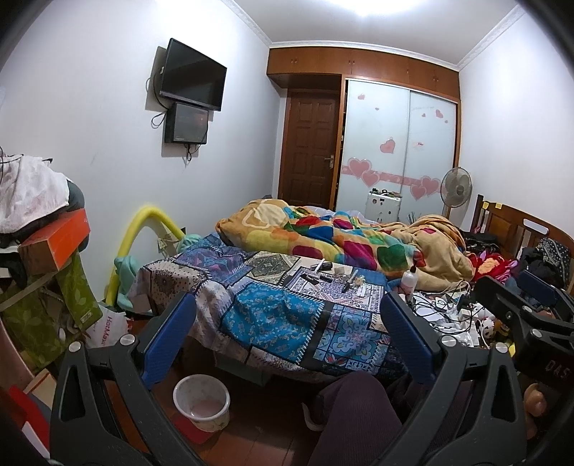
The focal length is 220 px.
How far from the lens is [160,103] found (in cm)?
108.4

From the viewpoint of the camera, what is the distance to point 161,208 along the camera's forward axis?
1350 mm

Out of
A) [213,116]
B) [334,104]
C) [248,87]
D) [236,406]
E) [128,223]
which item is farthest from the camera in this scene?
[334,104]

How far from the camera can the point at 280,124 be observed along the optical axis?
3079 millimetres

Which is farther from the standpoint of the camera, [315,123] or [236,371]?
[315,123]

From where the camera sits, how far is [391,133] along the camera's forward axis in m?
2.176

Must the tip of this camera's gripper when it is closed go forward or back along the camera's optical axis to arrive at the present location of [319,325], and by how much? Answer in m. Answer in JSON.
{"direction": "forward", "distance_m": 0.441}

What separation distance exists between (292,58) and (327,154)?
145.8 cm

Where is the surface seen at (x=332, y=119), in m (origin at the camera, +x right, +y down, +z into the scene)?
(0.643, -1.596, 2.818)

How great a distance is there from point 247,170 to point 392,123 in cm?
182.1

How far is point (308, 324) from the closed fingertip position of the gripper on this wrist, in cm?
50.6

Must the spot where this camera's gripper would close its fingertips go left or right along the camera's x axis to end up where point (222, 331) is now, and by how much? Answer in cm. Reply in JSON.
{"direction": "left", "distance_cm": 18.7}

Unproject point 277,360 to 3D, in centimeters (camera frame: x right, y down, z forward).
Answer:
(-2.5, 35.3, 52.7)

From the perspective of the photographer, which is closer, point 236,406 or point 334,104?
point 236,406

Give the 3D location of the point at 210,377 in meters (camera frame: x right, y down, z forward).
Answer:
(-0.253, 0.479, 0.575)

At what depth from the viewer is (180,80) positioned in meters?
1.082

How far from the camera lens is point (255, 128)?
245.8cm

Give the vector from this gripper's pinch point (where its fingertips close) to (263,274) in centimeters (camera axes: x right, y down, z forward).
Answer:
(-8.1, 11.5, 63.4)

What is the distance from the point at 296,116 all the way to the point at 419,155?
1836 millimetres

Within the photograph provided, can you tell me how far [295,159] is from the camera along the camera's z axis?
10.394 ft

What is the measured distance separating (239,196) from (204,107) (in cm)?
118.3

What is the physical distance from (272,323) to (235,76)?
2.213 metres

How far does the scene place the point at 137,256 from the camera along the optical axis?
46.24 inches

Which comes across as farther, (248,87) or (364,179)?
(364,179)

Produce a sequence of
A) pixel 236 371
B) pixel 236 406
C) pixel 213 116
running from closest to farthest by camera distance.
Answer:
pixel 236 406
pixel 236 371
pixel 213 116

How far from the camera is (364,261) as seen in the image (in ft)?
2.930

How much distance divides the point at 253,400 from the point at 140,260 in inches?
43.04
